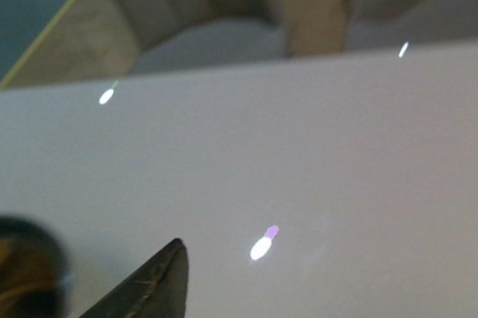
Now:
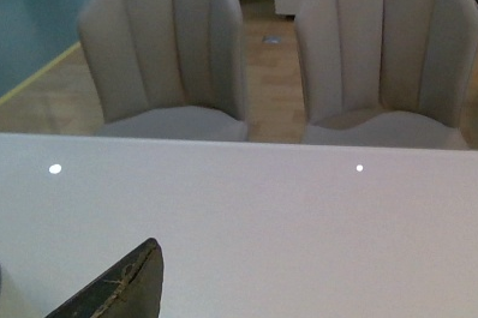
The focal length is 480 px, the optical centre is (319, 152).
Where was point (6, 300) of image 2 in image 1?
[78, 282]
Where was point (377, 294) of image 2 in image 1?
[454, 215]
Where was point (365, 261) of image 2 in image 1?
[436, 178]
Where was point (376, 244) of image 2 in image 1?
[445, 158]
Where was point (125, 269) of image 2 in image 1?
on the gripper
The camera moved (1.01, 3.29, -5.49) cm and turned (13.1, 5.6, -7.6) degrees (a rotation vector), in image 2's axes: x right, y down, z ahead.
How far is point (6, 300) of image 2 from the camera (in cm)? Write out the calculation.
In image 1: (78, 282)
Lens distortion: small
Without the rotation = (78, 282) rotated by (-13.1, -5.6, 7.6) degrees = (-36, 379)
Disparity in y = 379 - 300 = 79 px
Pixels from centre = 379 - 152 = 227 px
Depth = (focal length * move down - pixels from centre * move ahead) / disparity = (480 * 3.29 - 227 * (-5.49)) / 79 = (1579.2 - (-1246.23)) / 79 = 2825.43 / 79 = 35.8 cm
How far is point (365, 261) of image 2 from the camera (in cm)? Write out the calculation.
In image 1: (436, 178)
Lens distortion: small
Without the rotation = (436, 178) rotated by (-13.1, -5.6, 7.6) degrees = (379, 302)
Disparity in y = 302 - 261 = 41 px
Pixels from centre = 302 - 152 = 150 px
Depth = (focal length * move down - pixels from centre * move ahead) / disparity = (480 * 3.29 - 150 * (-5.49)) / 41 = (1579.2 - (-823.5)) / 41 = 2402.7 / 41 = 58.6 cm
